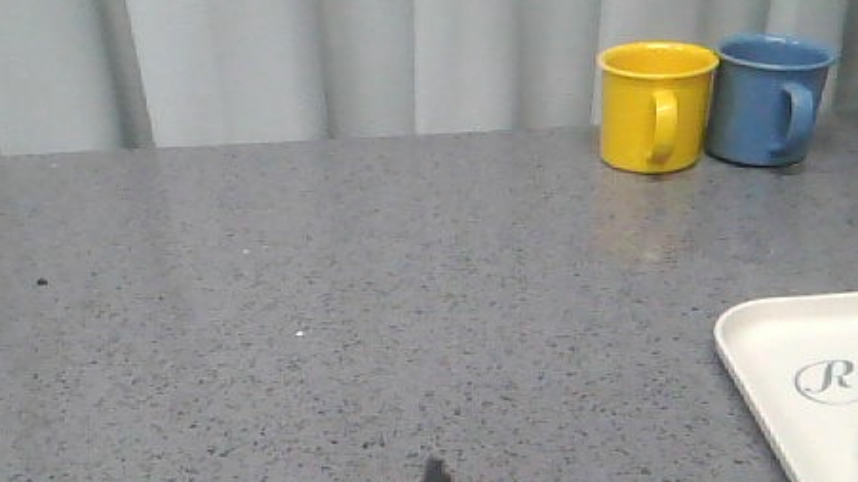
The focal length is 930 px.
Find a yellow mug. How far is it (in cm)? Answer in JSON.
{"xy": [655, 79], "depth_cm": 58.3}
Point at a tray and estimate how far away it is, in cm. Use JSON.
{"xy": [811, 362], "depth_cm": 42.4}
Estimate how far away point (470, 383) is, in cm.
42.5
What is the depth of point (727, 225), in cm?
55.3
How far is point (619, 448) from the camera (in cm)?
38.2
